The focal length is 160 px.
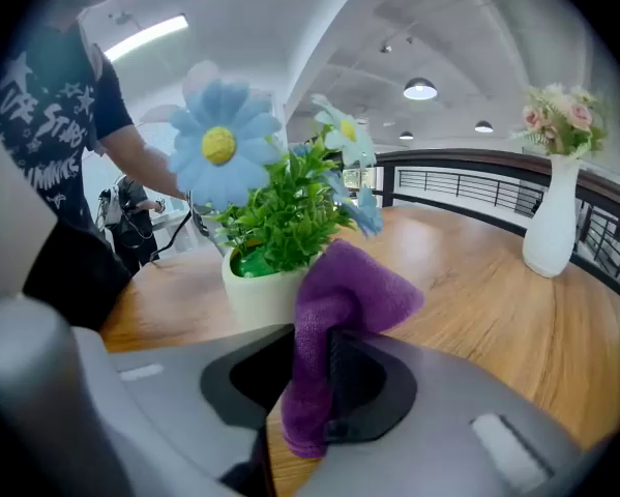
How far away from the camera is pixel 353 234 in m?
0.338

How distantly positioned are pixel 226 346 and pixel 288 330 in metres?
0.038

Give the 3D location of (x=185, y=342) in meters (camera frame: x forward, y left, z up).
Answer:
(0.134, 0.140, -0.106)

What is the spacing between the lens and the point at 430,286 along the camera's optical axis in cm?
16.9

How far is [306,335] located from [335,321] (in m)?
0.021

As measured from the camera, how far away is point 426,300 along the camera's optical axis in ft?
0.494

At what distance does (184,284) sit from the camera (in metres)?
0.237

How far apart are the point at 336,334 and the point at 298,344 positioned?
0.028 meters

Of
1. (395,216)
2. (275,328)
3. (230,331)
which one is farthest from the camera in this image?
(395,216)

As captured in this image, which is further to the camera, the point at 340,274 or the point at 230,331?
the point at 230,331

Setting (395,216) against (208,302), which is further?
(395,216)

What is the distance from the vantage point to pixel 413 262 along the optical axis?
8.58 inches

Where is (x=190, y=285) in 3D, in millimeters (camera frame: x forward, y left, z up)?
(233, 208, -65)

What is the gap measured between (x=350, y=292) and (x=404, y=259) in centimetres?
17.8

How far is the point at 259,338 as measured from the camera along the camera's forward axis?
2.97 inches

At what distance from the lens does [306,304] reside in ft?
0.337

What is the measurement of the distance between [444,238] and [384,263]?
0.181m

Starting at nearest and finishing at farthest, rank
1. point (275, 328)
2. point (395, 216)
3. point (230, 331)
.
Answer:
point (275, 328) → point (230, 331) → point (395, 216)

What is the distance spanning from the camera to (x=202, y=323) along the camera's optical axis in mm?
159

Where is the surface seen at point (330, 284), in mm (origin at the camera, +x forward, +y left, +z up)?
(103, -14, -24)

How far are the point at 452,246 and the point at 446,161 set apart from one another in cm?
48.5

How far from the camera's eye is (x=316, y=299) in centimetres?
10.4
